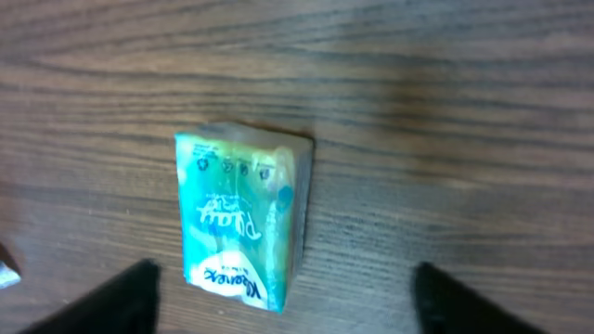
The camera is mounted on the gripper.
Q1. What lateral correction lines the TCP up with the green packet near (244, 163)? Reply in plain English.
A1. The horizontal offset in the image from the tool tip to the green packet is 1.7 cm to the left.

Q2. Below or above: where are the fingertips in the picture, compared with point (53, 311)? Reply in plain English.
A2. In the picture, the fingertips are above point (53, 311).

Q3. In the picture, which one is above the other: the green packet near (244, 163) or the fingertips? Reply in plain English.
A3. The green packet near (244, 163) appears above the fingertips in the picture.

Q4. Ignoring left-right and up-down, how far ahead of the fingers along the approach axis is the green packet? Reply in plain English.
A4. The axial distance from the jaws to the green packet is 2.2 cm.

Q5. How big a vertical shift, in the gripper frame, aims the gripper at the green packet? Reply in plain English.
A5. In the end effector frame, the vertical misalignment between the approach axis and the green packet is 2.9 cm up.

